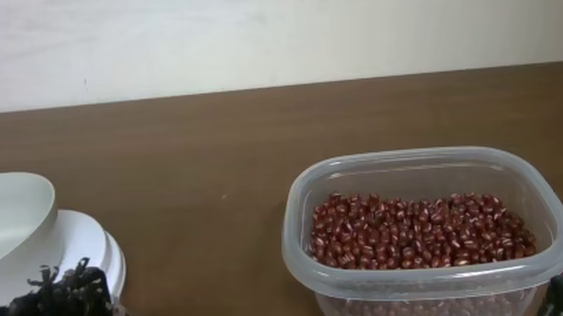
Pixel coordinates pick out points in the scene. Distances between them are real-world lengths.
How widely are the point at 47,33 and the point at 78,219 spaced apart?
371 millimetres

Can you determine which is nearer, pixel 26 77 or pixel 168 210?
pixel 168 210

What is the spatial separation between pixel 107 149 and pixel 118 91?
145 mm

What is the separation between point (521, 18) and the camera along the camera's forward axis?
54.5 centimetres

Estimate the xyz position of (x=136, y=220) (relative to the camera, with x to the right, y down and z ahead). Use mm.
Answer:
(-127, 55, 417)

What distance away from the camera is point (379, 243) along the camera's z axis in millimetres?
270

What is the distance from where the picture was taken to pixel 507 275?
0.210 m

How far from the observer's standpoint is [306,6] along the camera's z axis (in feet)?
1.853

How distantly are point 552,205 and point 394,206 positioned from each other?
3.81 inches

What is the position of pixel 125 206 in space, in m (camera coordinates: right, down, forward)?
(-0.144, 0.045, 0.439)

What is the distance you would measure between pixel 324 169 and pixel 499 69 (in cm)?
39.5

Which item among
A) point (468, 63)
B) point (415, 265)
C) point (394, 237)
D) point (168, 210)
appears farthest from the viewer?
point (468, 63)

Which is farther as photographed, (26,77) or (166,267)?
(26,77)

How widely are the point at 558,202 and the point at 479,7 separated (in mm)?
387

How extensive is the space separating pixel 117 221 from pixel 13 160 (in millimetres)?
222

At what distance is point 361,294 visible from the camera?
22.2cm

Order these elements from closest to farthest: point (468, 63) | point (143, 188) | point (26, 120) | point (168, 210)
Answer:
point (168, 210) → point (143, 188) → point (468, 63) → point (26, 120)

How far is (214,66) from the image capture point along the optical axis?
0.623 meters

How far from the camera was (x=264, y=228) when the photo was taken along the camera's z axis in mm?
378

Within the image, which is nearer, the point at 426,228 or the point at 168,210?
the point at 426,228

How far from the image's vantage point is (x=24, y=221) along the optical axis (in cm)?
35.1

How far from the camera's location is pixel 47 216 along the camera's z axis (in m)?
0.293

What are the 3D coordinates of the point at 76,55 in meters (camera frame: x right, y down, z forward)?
(-0.279, -0.141, 0.634)
